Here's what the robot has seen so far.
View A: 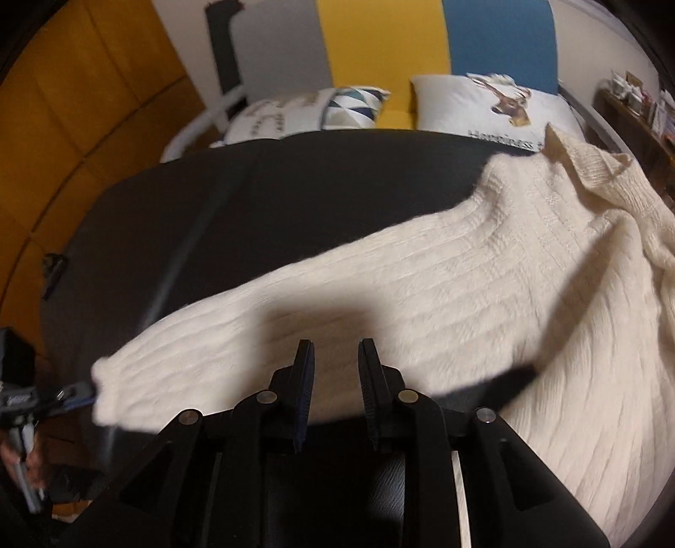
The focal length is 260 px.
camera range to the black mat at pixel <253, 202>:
28.3 cm
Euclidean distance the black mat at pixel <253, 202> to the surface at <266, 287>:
12.7 cm
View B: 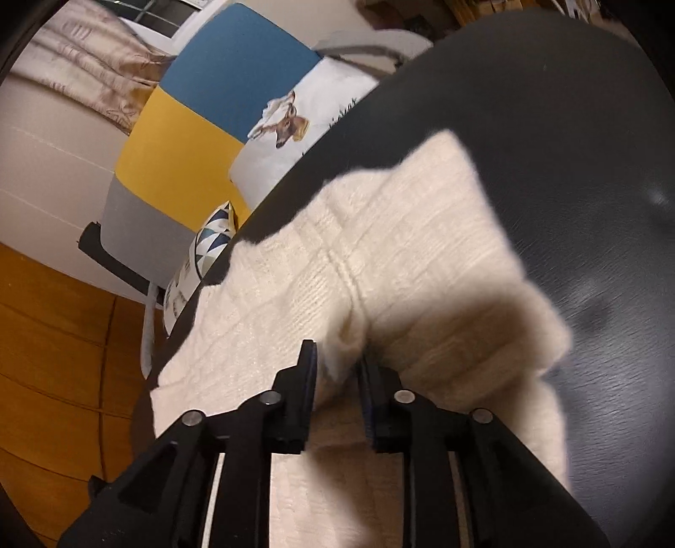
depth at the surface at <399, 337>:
12.7 cm
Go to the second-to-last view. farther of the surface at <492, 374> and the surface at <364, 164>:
the surface at <364, 164>
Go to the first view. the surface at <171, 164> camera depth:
46.3 cm
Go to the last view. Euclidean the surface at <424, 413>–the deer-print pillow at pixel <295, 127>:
63.0 cm
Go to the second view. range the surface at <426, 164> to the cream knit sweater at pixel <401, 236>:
5.3 cm
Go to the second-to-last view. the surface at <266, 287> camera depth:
21.2 cm
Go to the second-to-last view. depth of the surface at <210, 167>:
37.4 cm
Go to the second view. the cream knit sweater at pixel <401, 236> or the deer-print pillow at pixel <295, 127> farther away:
the deer-print pillow
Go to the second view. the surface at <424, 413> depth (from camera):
6.9 cm
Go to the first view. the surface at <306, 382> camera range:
9.0 cm
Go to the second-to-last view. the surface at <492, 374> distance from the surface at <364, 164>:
24.5 cm
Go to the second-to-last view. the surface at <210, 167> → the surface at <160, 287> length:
23.3 cm
